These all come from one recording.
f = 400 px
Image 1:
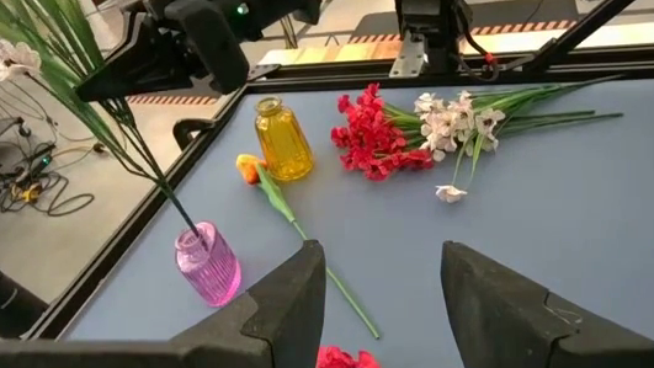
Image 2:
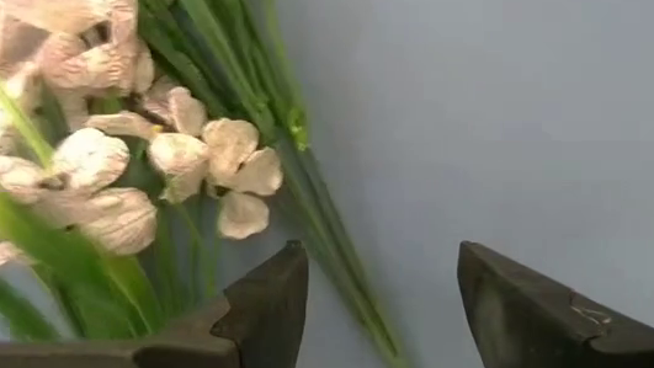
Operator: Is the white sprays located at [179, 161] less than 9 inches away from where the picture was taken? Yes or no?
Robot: yes
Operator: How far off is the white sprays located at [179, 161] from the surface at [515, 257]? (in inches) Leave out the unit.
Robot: 4.2
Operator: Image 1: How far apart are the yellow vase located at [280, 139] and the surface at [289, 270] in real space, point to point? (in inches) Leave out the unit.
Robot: 17.7
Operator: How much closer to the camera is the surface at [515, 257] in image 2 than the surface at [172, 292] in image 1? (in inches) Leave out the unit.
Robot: 13.4
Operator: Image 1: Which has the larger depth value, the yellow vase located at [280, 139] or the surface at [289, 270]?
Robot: yellow vase located at [280, 139]
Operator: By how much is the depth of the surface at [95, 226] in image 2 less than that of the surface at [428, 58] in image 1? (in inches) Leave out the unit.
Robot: 21.0
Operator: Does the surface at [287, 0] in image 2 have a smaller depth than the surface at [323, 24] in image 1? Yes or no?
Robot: yes
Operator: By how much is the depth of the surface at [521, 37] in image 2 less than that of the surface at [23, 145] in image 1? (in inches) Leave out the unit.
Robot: 111.9
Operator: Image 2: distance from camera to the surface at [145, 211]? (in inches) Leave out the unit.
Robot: 4.3
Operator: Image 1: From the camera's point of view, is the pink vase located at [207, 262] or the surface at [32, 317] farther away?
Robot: surface at [32, 317]
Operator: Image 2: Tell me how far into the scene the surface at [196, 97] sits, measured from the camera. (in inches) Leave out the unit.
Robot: 4.8
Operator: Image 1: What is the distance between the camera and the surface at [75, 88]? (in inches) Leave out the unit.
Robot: 11.5
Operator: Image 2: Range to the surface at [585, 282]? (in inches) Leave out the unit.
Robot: 5.0
